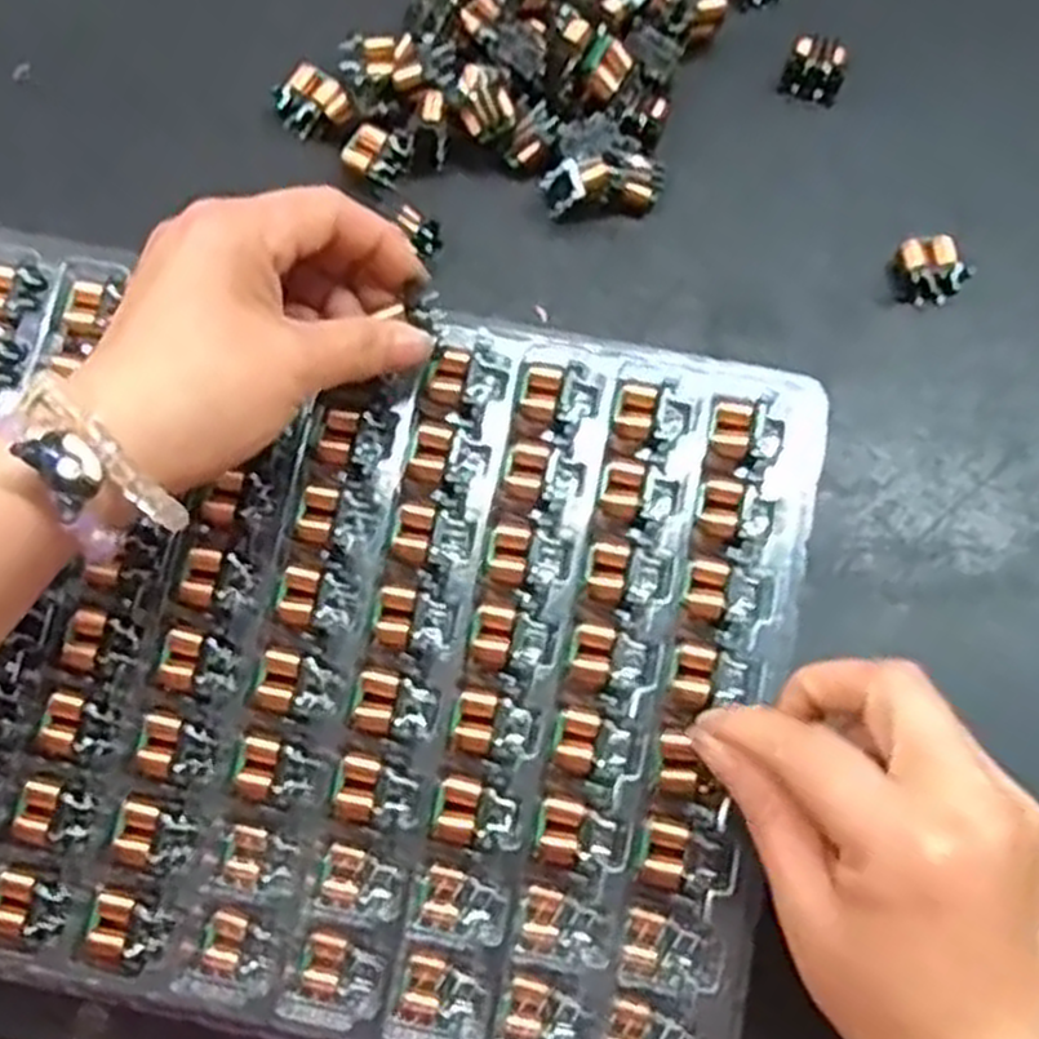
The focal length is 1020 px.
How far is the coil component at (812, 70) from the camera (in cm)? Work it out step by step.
Opposite edges: (825, 36), (804, 101)
Actual span ≈ 2.6 cm
Span in the image = √((825 - 804)² + (101 - 36)²) = 68 px
Depth = focal length · actual span / span in the image = 1020 · 2.6 / 68 = 39.0 cm
